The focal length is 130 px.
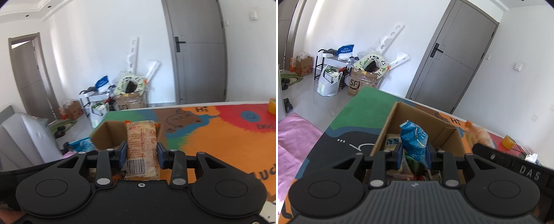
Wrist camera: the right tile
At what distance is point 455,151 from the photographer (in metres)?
0.25

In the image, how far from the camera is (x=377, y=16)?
1342mm

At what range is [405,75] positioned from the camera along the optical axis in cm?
183.8

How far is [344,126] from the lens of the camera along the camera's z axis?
28.6cm

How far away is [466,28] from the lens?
4.794 ft

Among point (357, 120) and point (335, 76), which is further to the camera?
point (335, 76)

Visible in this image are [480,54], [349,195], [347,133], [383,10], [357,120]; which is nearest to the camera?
[349,195]

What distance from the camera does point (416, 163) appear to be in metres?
0.23

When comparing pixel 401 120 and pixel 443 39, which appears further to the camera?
pixel 443 39

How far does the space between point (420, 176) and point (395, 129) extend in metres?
0.13

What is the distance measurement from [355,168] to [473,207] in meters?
0.07

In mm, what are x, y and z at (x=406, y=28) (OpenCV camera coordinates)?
(-115, -1208, 1468)

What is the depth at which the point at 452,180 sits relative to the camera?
0.06 meters

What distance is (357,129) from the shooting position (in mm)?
299

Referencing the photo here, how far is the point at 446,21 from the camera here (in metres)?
1.42

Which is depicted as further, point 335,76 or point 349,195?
point 335,76

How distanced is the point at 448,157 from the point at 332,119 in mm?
1440

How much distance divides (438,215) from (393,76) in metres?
1.93

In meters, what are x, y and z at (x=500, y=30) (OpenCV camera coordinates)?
(1.316, -1.318, 1.306)

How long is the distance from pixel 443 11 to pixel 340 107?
1.89 m

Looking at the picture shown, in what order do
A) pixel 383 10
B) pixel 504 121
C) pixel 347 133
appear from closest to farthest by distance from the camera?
1. pixel 347 133
2. pixel 504 121
3. pixel 383 10

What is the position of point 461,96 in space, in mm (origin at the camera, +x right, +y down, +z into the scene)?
(765, -315, 2023)

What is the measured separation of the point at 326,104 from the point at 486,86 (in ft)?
6.78
